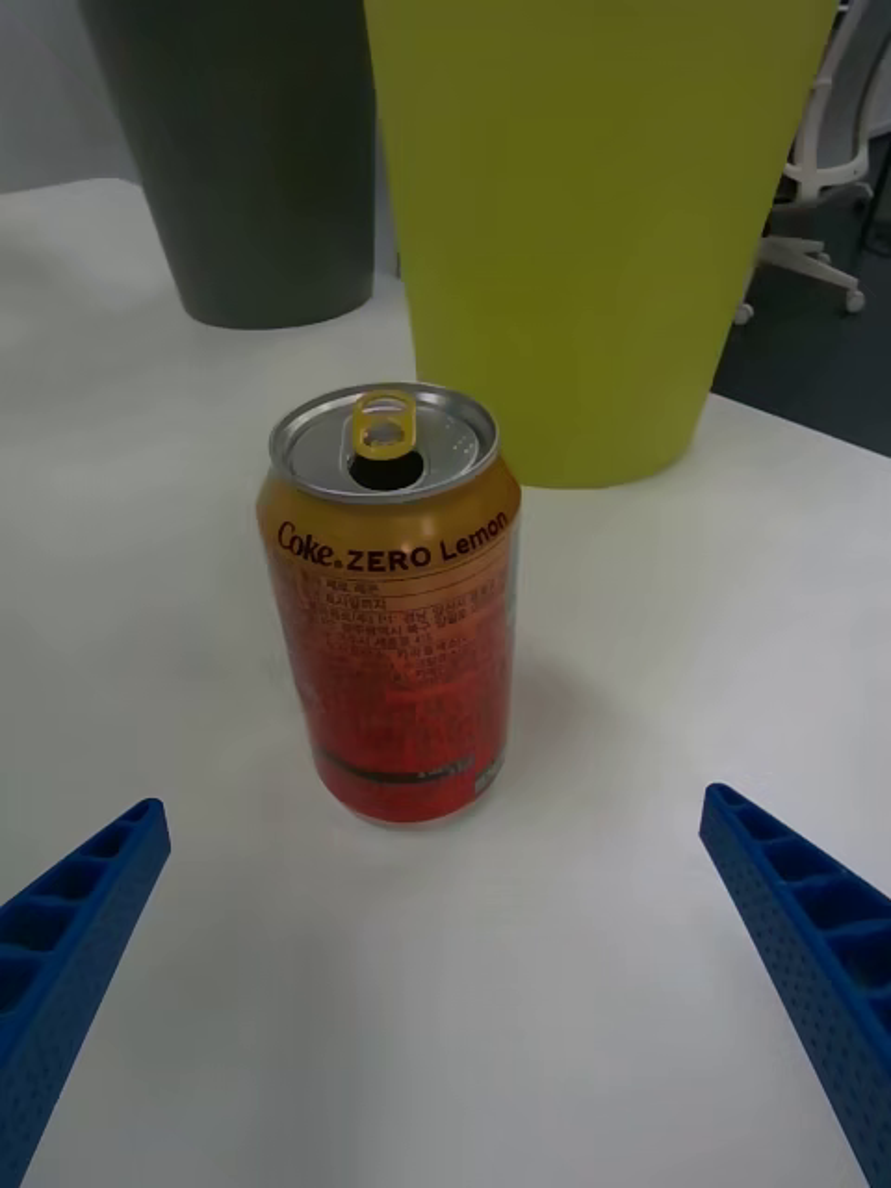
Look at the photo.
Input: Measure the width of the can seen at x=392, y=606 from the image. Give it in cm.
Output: 6.2cm
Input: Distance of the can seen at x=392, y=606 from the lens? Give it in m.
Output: 0.169m
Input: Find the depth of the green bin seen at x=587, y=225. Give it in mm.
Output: 293mm
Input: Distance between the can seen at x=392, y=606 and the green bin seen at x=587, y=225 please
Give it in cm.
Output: 20.9cm
